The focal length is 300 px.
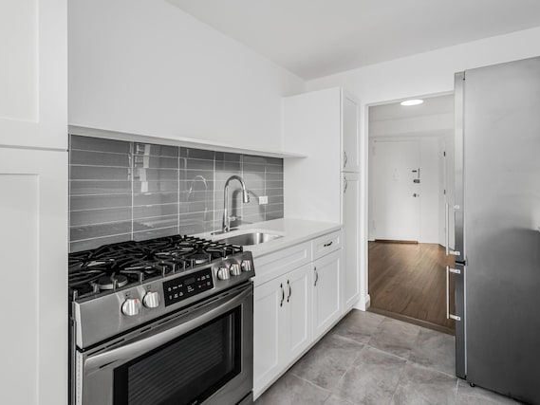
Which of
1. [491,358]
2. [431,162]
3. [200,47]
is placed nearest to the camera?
[491,358]

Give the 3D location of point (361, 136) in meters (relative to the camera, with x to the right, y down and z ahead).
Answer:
(0.89, -0.65, 2.92)

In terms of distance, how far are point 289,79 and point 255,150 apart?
1.32 m

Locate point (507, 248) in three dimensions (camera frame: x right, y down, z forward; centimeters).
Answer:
(134, 26, 168)

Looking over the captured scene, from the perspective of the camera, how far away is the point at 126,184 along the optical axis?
1668mm

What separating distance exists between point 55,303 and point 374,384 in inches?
72.2

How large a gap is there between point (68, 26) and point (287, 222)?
1955 millimetres

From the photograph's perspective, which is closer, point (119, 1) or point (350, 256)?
point (119, 1)

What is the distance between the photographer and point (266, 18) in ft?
6.68

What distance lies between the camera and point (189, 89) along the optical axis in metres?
2.01

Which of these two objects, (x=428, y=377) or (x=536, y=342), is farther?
(x=428, y=377)

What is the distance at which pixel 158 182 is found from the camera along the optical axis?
1.82 m

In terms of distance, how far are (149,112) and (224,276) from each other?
3.61 ft

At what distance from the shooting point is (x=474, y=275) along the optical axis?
5.84 feet

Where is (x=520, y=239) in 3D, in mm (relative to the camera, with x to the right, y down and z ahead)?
(1381, 204, 1644)

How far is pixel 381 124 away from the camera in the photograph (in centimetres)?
538

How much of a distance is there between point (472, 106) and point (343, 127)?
38.3 inches

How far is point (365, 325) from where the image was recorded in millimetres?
2623

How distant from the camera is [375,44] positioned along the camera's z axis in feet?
7.90

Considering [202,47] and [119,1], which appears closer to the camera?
[119,1]

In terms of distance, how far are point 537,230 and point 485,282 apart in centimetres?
39

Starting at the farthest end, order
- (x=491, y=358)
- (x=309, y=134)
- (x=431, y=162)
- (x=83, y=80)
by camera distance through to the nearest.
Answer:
(x=431, y=162) → (x=309, y=134) → (x=491, y=358) → (x=83, y=80)

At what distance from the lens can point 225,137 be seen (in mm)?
2284
